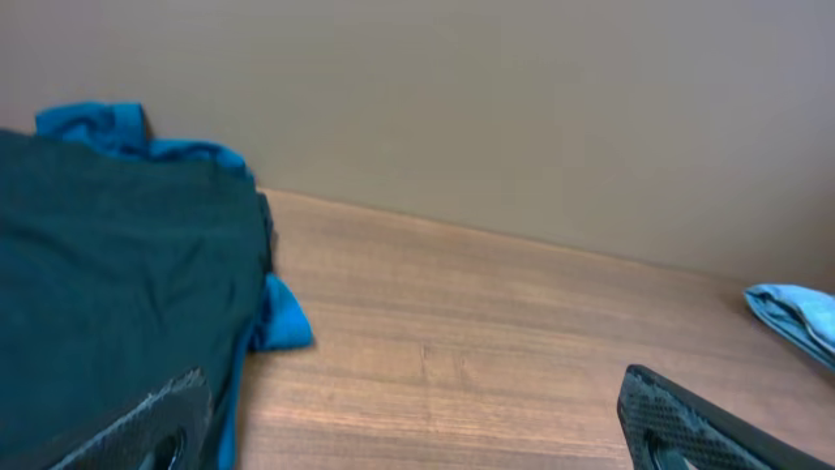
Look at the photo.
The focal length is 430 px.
- side shift to align with the dark fabric at <135, 236>: Left by 23.6cm
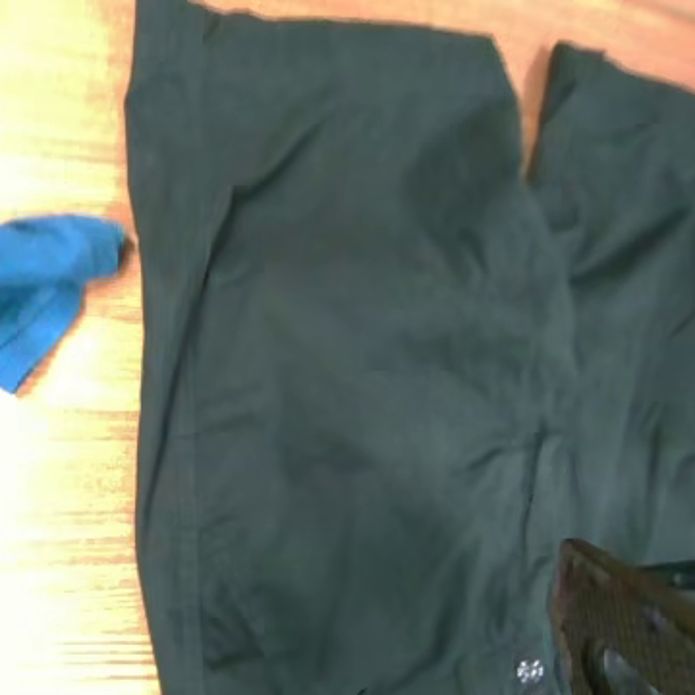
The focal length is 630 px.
- side shift to align with the button at <528, 667>: Right by 16.8cm
